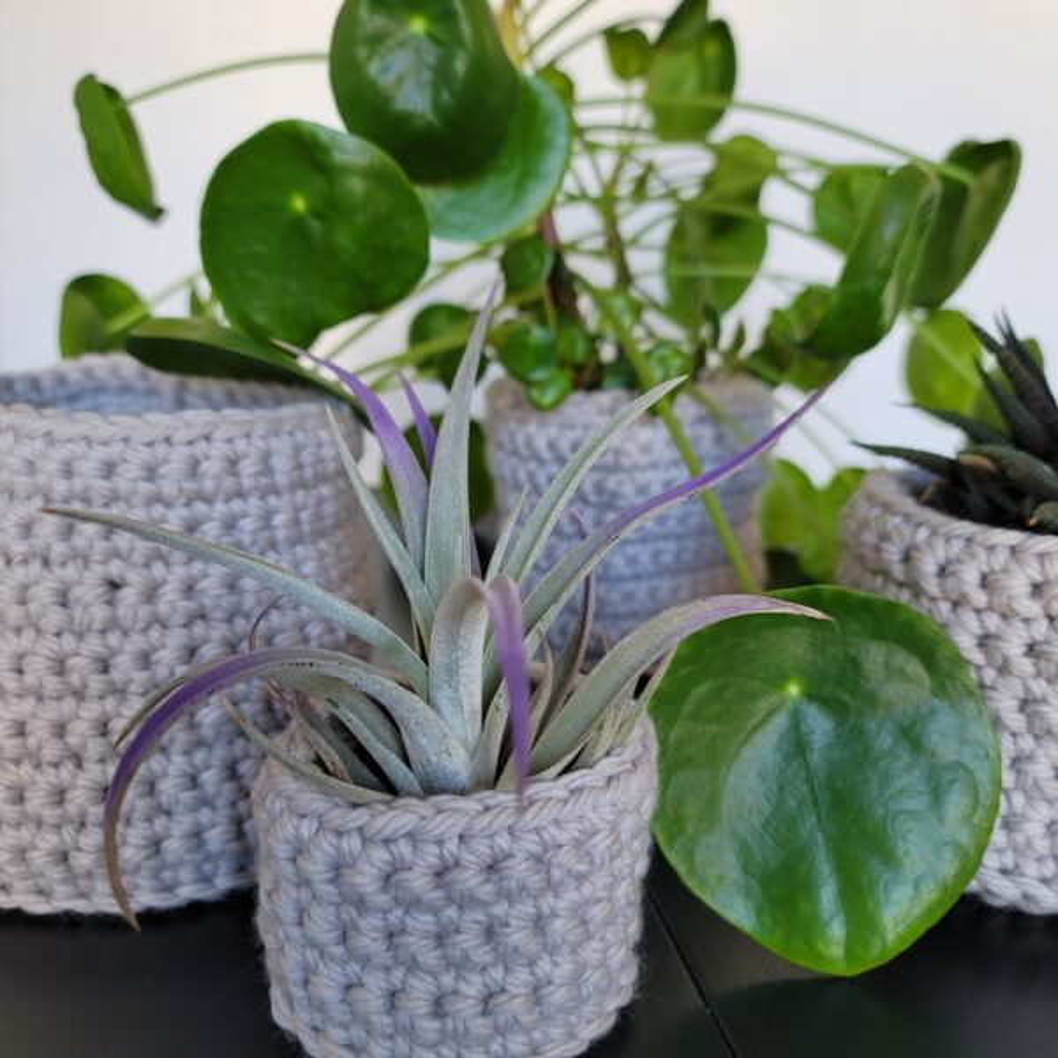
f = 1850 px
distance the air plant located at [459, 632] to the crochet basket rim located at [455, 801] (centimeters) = 3.4
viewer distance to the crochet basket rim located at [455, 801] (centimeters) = 35.9
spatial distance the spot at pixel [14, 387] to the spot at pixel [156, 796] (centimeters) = 11.6
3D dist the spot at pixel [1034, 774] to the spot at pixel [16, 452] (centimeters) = 23.9
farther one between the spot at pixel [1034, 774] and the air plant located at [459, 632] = spot at pixel [1034, 774]
